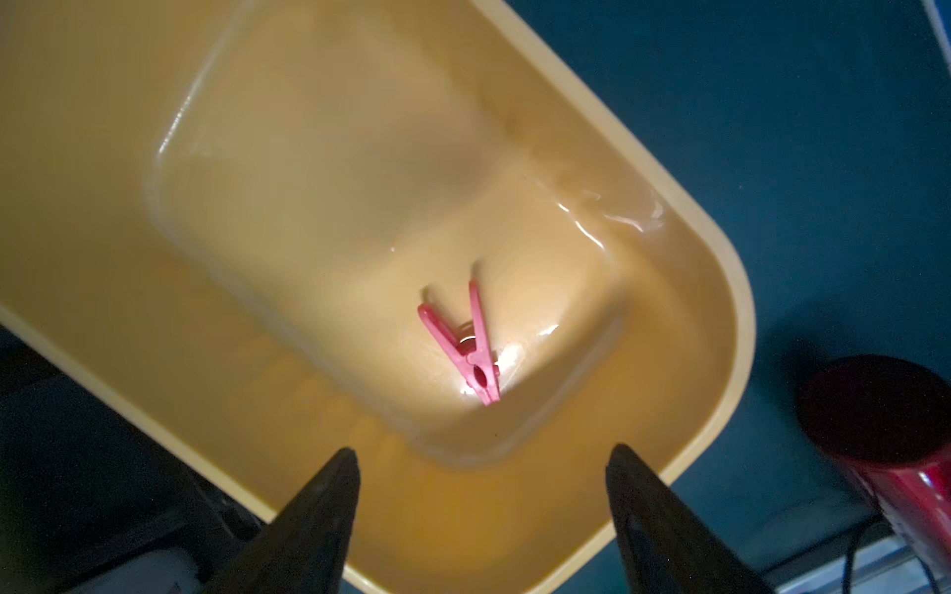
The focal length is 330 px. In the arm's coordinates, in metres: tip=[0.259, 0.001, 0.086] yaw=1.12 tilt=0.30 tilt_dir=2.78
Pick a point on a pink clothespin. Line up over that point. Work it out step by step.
Pink clothespin: at (471, 349)
Where the gripper would land: (480, 364)
Offset right in the image ~ -0.004 m
Offset up in the image ~ 0.007 m
Image right, in the arm's axes = (cos(yaw), sin(yaw)) = (cos(1.12), sin(1.12)) = (0.436, 0.900)
Image up, in the arm's axes = (-sin(yaw), cos(yaw)) = (-0.900, 0.436)
Move = offset right * image right + offset up * image up = -0.004 * (0.436, 0.900) + 0.007 * (-0.900, 0.436) = (-0.008, -0.001) m
Target = tip + move = (0.259, 0.001) + (-0.008, -0.001) = (0.251, 0.000) m
Length of the move = sqrt((-0.008)**2 + (-0.001)**2) = 0.008 m
Lined up before the move (within 0.02 m)? 0.008 < 0.02, so yes
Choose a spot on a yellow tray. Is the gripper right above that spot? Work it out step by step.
Yellow tray: at (308, 180)
Where the gripper would land: (480, 364)
Offset right in the image ~ -0.082 m
Offset up in the image ~ 0.082 m
Image right, in the arm's axes = (cos(yaw), sin(yaw)) = (cos(1.12), sin(1.12)) = (0.436, 0.900)
Image up, in the arm's axes = (-sin(yaw), cos(yaw)) = (-0.900, 0.436)
Move = offset right * image right + offset up * image up = -0.082 * (0.436, 0.900) + 0.082 * (-0.900, 0.436) = (-0.110, -0.038) m
Target = tip + move = (0.259, 0.001) + (-0.110, -0.038) = (0.149, -0.037) m
Length of the move = sqrt((-0.110)**2 + (-0.038)**2) = 0.116 m
Lined up (within 0.02 m)? 0.116 >= 0.02, so no
